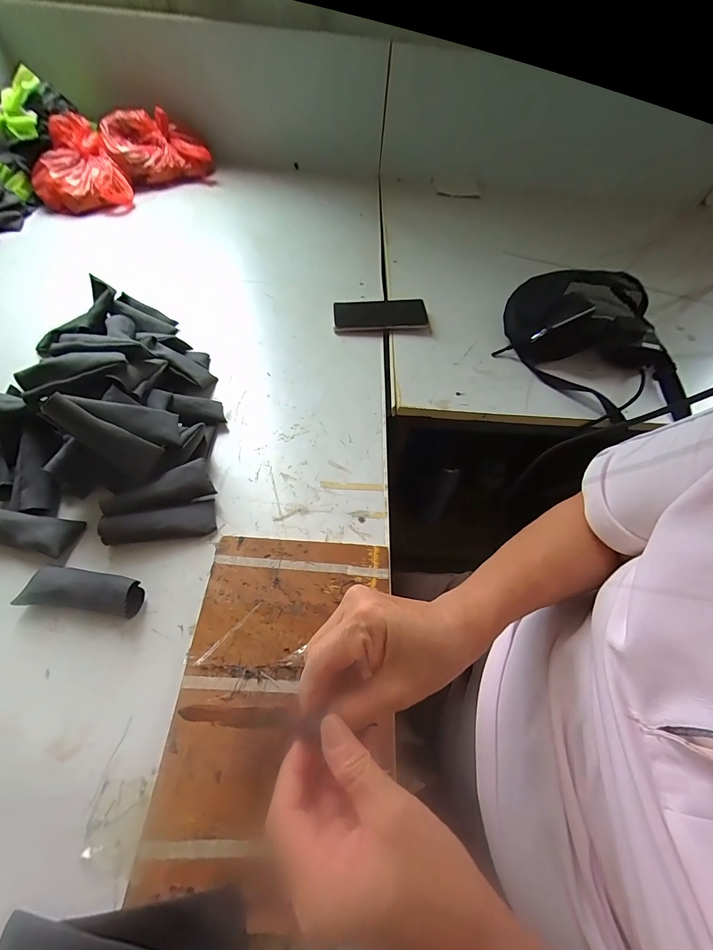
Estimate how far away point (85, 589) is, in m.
0.332
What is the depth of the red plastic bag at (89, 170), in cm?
76.7
